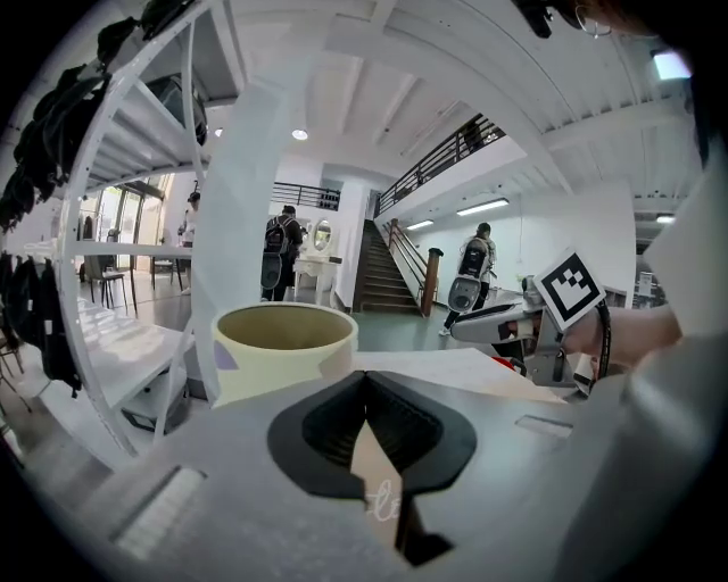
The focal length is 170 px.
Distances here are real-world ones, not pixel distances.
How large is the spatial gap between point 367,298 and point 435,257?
1.516 m

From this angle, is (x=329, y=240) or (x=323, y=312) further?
(x=329, y=240)

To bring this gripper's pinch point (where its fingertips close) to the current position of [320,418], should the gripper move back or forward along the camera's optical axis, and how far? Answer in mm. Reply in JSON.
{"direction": "back", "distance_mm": 46}

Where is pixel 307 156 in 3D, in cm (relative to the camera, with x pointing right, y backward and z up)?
(-186.0, -477.6, 445.6)

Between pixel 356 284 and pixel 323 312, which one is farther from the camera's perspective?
pixel 356 284

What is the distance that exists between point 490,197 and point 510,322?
3859 millimetres

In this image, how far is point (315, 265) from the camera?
2650mm

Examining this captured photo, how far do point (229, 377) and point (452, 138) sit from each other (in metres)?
4.438

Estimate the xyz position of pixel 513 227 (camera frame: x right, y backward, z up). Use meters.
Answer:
(2.813, -2.526, 1.152)

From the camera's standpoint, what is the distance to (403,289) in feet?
12.696

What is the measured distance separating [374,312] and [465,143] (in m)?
3.623

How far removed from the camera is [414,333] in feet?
7.783

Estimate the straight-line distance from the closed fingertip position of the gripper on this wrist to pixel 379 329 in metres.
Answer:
2.327

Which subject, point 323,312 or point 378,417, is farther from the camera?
point 323,312

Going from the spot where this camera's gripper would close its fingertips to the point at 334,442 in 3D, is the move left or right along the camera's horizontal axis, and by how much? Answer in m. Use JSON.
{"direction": "left", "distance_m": 0.022}

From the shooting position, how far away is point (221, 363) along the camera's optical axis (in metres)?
0.124

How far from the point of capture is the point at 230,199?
0.486 meters

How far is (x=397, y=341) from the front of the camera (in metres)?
2.035

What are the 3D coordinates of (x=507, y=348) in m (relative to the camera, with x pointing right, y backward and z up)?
(0.213, -0.203, -0.088)

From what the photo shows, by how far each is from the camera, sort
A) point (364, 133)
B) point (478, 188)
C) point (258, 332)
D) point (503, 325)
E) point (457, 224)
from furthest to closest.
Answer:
point (364, 133), point (457, 224), point (478, 188), point (258, 332), point (503, 325)

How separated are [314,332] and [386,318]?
265.3cm

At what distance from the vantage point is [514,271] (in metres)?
2.555

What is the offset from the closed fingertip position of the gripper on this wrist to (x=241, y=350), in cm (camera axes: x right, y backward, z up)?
(-10.6, -0.7, 0.4)

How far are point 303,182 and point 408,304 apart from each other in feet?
17.124

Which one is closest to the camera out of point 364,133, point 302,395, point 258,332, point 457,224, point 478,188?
point 302,395

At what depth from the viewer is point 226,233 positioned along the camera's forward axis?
1.661ft

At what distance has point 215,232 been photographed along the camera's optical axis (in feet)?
1.607
